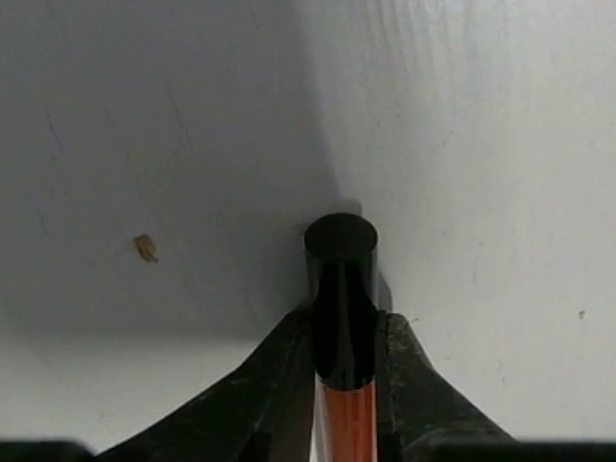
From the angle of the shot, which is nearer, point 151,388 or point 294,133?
point 294,133

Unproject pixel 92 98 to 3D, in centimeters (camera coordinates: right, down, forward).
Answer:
(-3.2, -2.0, 10.8)

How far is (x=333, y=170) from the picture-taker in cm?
12.3

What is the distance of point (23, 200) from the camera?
11.9cm

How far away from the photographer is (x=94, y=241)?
0.126 meters

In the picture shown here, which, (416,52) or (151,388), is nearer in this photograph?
(416,52)

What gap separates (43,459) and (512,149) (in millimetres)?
106

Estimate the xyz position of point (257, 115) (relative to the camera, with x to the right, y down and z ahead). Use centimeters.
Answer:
(-0.8, -1.8, 11.3)

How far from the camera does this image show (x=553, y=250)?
0.144 meters

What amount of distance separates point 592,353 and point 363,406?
6.3cm

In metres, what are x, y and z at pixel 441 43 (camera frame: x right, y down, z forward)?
(0.021, -0.030, 0.109)

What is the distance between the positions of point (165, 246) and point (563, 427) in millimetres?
133

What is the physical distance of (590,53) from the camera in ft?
0.372

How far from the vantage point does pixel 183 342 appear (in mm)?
148

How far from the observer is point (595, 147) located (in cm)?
12.7

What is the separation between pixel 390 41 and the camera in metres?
0.107

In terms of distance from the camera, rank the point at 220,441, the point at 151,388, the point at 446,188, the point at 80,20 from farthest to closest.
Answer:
the point at 151,388 > the point at 446,188 > the point at 80,20 > the point at 220,441

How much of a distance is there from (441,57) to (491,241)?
0.148 feet

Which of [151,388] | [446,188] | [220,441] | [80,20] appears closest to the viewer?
[220,441]

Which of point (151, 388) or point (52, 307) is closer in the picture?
point (52, 307)

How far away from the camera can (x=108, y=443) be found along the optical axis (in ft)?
0.552

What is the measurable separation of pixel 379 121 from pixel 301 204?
21 mm

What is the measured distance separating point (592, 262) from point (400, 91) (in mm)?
66
